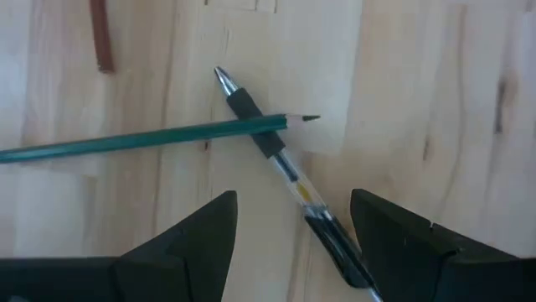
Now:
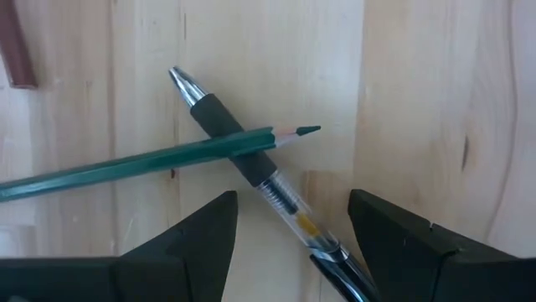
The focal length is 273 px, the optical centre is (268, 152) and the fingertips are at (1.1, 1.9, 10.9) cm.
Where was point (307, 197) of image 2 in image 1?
[305, 171]
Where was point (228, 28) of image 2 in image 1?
[259, 43]
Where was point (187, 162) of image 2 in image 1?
[221, 133]
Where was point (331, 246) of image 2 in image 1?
[320, 209]
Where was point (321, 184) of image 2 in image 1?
[316, 162]
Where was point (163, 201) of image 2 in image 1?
[196, 165]
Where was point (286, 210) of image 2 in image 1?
[289, 178]
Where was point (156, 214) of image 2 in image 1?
[190, 174]
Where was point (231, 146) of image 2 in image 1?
[253, 125]
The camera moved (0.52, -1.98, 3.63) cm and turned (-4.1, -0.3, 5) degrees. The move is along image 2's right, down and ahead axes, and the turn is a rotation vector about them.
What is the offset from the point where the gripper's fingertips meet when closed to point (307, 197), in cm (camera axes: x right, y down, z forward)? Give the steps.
In image 1: (305, 171)
Lens distortion: small
With the camera's turn undone = (305, 171) rotated by (4.1, 0.3, -5) degrees = (307, 148)
Parallax in y = 148 - 197 = -49 px
Pixels from centre = 148 - 152 = -4 px
Depth = (focal length * move down - pixels from centre * move ahead) / parallax = (273 * (-1.98) - (-4) * 3.63) / (-49) = (-540.54 - (-14.52)) / (-49) = -526.02 / (-49) = 10.7 cm
Right of the camera = (x - centre x) * depth / focal length = (307 - 268) * 10.7 / 273 = 1.5 cm
Down from the camera = (y - centre y) * depth / focal length = (197 - 152) * 10.7 / 273 = 1.8 cm
Offset = (right, down, depth) - fingertips = (1.5, 1.8, 10.7) - (1.1, 1.9, 10.9) = (0.4, -0.1, -0.2) cm
Between the fingers? yes
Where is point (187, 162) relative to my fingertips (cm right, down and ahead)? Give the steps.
In image 1: (221, 133)
Lens distortion: small
With the camera's turn undone = (221, 133) rotated by (4.1, 0.3, -5) degrees = (220, 117)
Parallax in y = 117 - 162 = -45 px
Pixels from centre = 117 - 152 = -35 px
Depth = (focal length * move down - pixels from centre * move ahead) / parallax = (273 * (-1.98) - (-35) * 3.63) / (-45) = (-540.54 - (-127.05)) / (-45) = -413.49 / (-45) = 9.2 cm
Right of the camera = (x - centre x) * depth / focal length = (187 - 268) * 9.2 / 273 = -2.7 cm
Down from the camera = (y - centre y) * depth / focal length = (162 - 152) * 9.2 / 273 = 0.3 cm
Offset = (right, down, depth) - fingertips = (-2.7, 0.3, 9.2) - (1.1, 1.9, 10.9) = (-3.8, -1.6, -1.7) cm
Between the fingers? no
